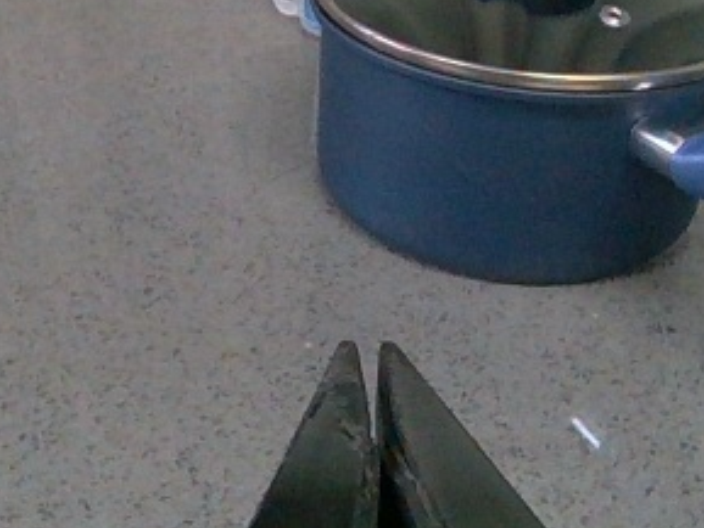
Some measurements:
When you look at this photo, can you tell me which of the two, point 447,100 or point 337,147, is positioned farther away from the camera that took it? -> point 337,147
When you look at this photo, can you tell me which of the two, point 208,40 or point 573,300, is positioned farther away from the camera that took it? -> point 208,40
When you look at this photo, can you tell me which of the two, point 308,281 or point 76,88, is positioned farther away from the camera that took it? -> point 76,88
